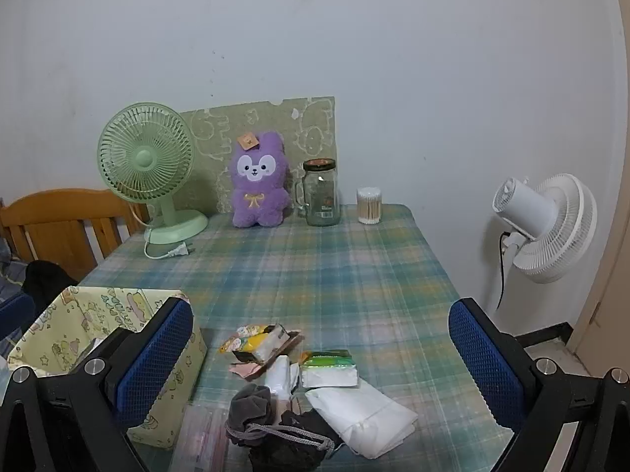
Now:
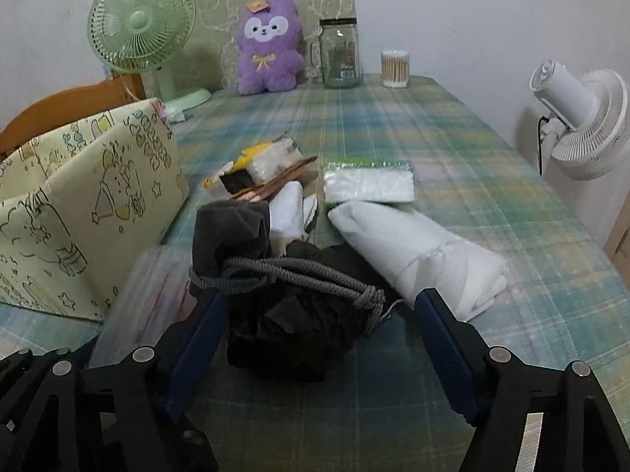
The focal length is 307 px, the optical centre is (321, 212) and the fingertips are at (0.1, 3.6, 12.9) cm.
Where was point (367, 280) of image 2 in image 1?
[325, 434]
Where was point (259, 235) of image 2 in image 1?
[266, 413]
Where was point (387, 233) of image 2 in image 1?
[337, 410]
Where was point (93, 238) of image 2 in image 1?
[159, 408]
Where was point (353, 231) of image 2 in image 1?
[318, 408]
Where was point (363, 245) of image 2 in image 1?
[323, 415]
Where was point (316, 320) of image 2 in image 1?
[298, 456]
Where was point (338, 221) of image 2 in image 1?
[310, 400]
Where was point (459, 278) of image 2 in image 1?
[370, 440]
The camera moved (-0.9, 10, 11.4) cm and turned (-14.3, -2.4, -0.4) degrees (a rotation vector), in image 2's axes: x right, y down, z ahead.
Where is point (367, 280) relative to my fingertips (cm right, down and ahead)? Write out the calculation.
Same point in image 1: (325, 434)
Lens distortion: too large to triangulate
Depth ≈ 14.2 cm
Right of the camera = (x - centre x) × depth / focal length = (367 - 321) × 14.2 / 307 = 2.1 cm
Down from the camera = (y - centre y) × depth / focal length = (280 - 212) × 14.2 / 307 = 3.1 cm
Offset = (right, down, depth) - fingertips = (2.1, 3.1, 14.2) - (0.1, 3.6, 12.9) = (2.0, -0.5, 1.3) cm
If I closed now, would that point be between the fingertips? maybe
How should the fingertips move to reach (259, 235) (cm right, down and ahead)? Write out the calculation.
Same point in image 1: (266, 413)
Lens distortion: too large to triangulate
Depth ≈ 14.3 cm
Right of the camera = (x - centre x) × depth / focal length = (259 - 321) × 14.3 / 307 = -2.9 cm
Down from the camera = (y - centre y) × depth / focal length = (235 - 212) × 14.3 / 307 = 1.1 cm
Offset = (right, down, depth) - fingertips = (-2.9, 1.1, 14.3) - (0.1, 3.6, 12.9) = (-3.0, -2.5, 1.4) cm
If I closed now, would that point be between the fingertips? no
